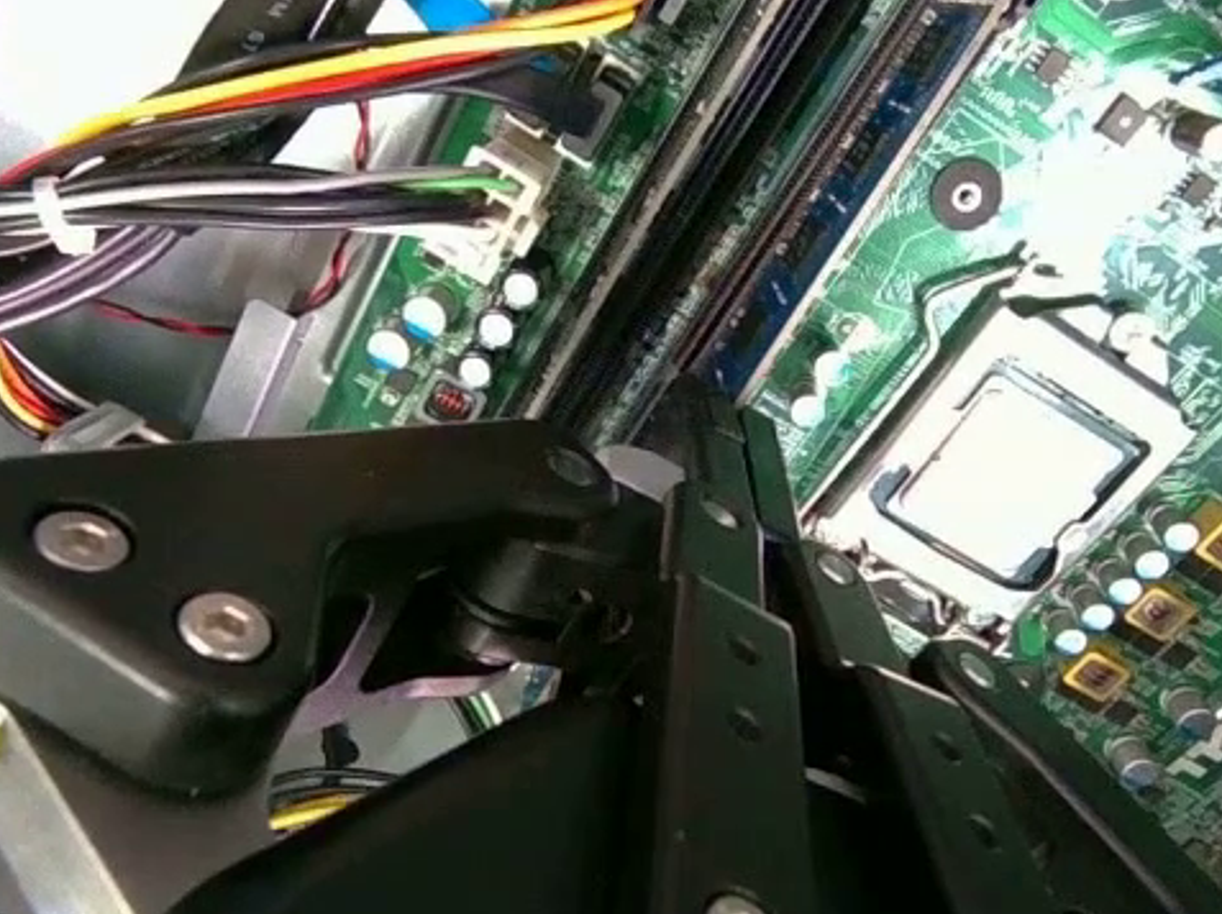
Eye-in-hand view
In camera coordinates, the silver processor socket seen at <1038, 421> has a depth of 18.4 centimeters.
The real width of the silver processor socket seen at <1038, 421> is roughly 6.3 centimeters.
